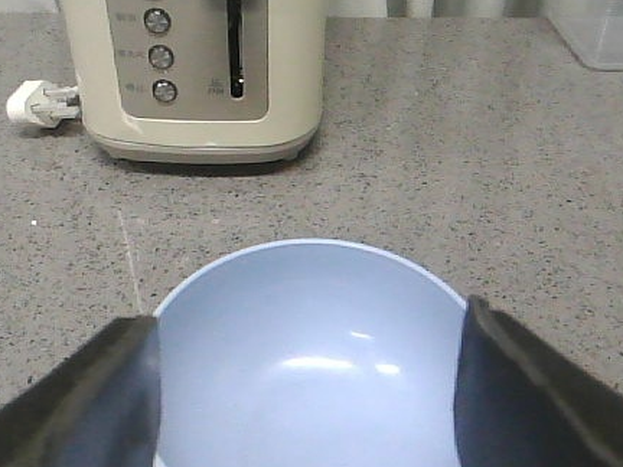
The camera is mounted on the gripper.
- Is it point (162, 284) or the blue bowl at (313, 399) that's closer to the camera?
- The blue bowl at (313, 399)
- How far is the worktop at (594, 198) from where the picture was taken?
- 0.433 m
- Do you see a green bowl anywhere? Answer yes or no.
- No
